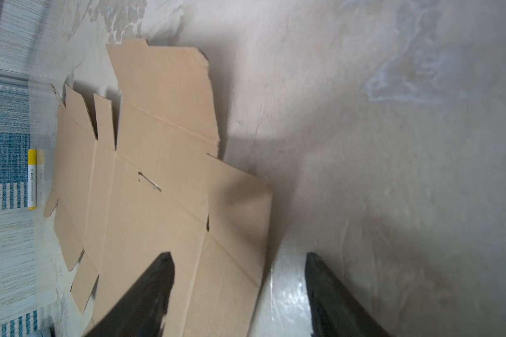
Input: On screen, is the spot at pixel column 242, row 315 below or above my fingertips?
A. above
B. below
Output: B
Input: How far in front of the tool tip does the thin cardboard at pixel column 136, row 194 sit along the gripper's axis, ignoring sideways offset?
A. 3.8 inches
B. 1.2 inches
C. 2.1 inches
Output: A
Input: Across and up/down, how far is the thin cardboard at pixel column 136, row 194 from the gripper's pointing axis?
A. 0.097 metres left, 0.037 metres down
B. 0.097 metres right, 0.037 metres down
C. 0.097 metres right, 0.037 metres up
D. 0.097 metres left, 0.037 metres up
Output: A
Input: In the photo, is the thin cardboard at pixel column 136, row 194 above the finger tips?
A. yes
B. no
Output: A
